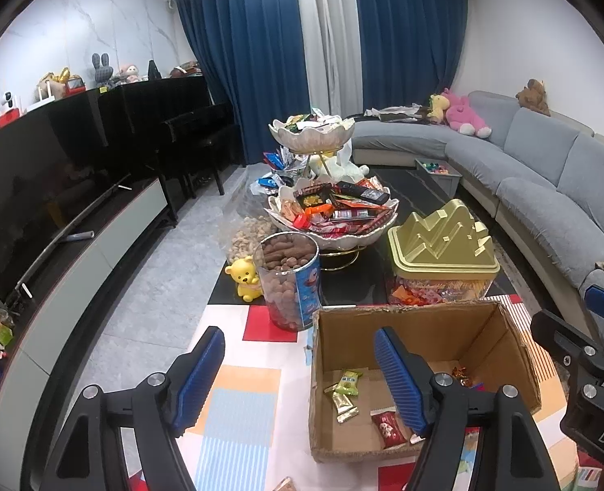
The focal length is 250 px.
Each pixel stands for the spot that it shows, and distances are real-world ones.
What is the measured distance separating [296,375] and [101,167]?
1696mm

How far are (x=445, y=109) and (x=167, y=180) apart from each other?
2.54 meters

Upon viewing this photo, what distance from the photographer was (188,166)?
71.30 inches

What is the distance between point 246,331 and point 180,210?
5.769 feet

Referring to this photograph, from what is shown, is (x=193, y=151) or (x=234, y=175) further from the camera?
(x=234, y=175)

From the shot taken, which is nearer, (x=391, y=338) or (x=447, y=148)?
(x=391, y=338)

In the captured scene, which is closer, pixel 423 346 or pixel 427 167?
pixel 423 346

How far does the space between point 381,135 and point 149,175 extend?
1.66 meters

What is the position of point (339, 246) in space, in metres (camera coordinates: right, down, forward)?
(0.067, 0.001, 0.448)

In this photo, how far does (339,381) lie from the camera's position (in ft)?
1.04

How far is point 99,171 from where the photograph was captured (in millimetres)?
1171

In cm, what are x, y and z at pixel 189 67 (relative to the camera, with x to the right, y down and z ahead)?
(-111.0, -181.0, 185.3)

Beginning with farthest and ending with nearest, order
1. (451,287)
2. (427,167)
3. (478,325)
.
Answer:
(427,167)
(451,287)
(478,325)

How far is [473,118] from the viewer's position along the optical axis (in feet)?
5.32

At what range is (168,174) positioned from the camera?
1.62m

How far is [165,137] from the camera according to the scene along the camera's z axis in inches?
50.97

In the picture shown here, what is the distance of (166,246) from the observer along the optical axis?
1.44m

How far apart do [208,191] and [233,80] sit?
4.002ft

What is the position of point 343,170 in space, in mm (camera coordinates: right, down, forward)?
(126, -229, 738)

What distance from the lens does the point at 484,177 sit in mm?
1105

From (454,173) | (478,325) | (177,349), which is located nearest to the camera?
(478,325)

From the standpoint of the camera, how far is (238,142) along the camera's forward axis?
7.976 feet

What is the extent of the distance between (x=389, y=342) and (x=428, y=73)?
2.89 meters
